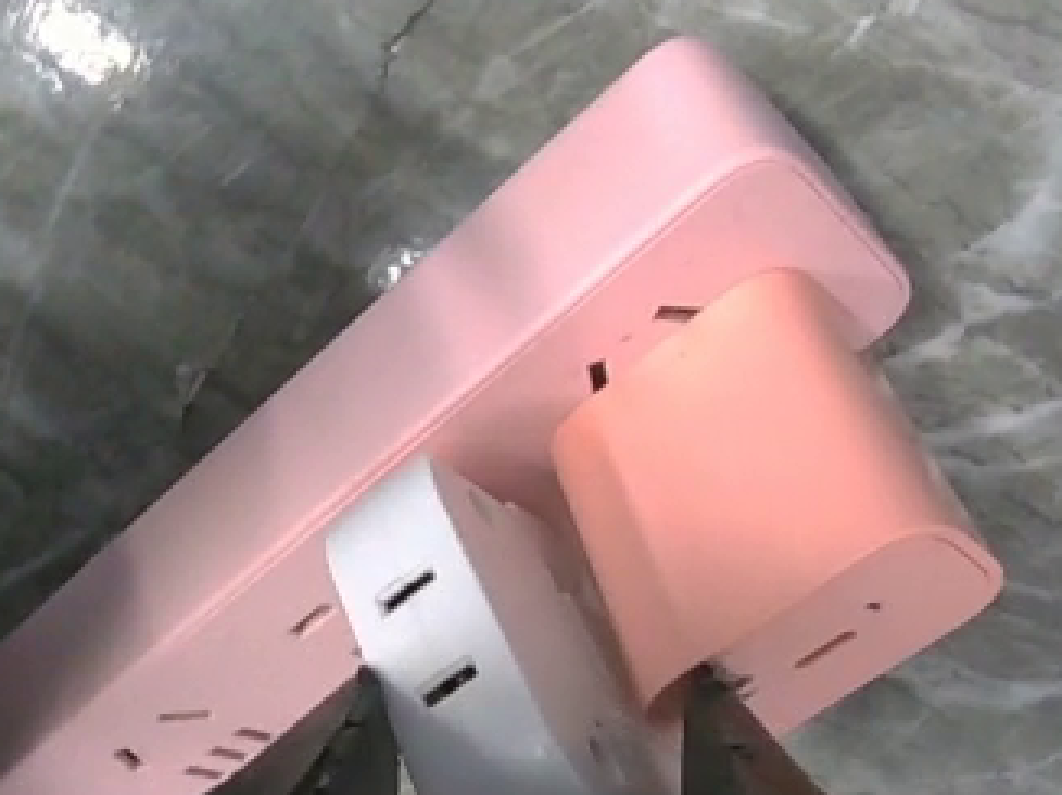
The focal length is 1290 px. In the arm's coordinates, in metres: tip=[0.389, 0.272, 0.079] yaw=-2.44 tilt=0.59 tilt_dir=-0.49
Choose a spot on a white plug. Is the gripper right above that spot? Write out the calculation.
White plug: pixel (496, 751)
Going straight down, the gripper lands at: (535, 702)
Error right in the image: about 0.001 m
Error up in the image: about 0.002 m
Image right, in the arm's axes = (cos(yaw), sin(yaw)) = (cos(-2.44), sin(-2.44)) = (-0.764, -0.645)
Image up, in the arm's axes = (-sin(yaw), cos(yaw)) = (0.645, -0.764)
Move = error right * image right + error up * image up = 0.001 * (-0.764, -0.645) + 0.002 * (0.645, -0.764) = (0.001, -0.002) m
New position = tip + move = (0.389, 0.272) + (0.001, -0.002) = (0.390, 0.270) m
Length of the move = sqrt(0.001^2 + (-0.002)^2) = 0.002 m
Lined up (within 0.02 m)? 0.002 < 0.02, so yes
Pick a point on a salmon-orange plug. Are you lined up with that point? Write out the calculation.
Salmon-orange plug: pixel (770, 519)
Going straight down, the gripper lands at: (535, 702)
Error right in the image: about 0.025 m
Error up in the image: about 0.019 m
Image right, in the arm's axes = (cos(yaw), sin(yaw)) = (cos(-2.44), sin(-2.44)) = (-0.764, -0.645)
Image up, in the arm's axes = (-sin(yaw), cos(yaw)) = (0.645, -0.764)
Move = error right * image right + error up * image up = 0.025 * (-0.764, -0.645) + 0.019 * (0.645, -0.764) = (-0.007, -0.031) m
New position = tip + move = (0.389, 0.272) + (-0.007, -0.031) = (0.382, 0.241) m
Length of the move = sqrt((-0.007)^2 + (-0.031)^2) = 0.032 m
Lined up (within 0.02 m)? 0.032 >= 0.02, so no
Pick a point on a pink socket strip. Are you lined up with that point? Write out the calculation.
Pink socket strip: pixel (216, 630)
Going straight down, the gripper lands at: (535, 702)
Error right in the image: about -0.053 m
Error up in the image: about -0.005 m, ignoring height (the point only appears above the landing spot because of the viewpoint)
Image right, in the arm's axes = (cos(yaw), sin(yaw)) = (cos(-2.44), sin(-2.44)) = (-0.764, -0.645)
Image up, in the arm's axes = (-sin(yaw), cos(yaw)) = (0.645, -0.764)
Move = error right * image right + error up * image up = -0.053 * (-0.764, -0.645) + (-0.005) * (0.645, -0.764) = (0.037, 0.038) m
New position = tip + move = (0.389, 0.272) + (0.037, 0.038) = (0.426, 0.310) m
Length of the move = sqrt(0.037^2 + 0.038^2) = 0.053 m
Lined up (within 0.02 m)? 0.053 >= 0.02, so no
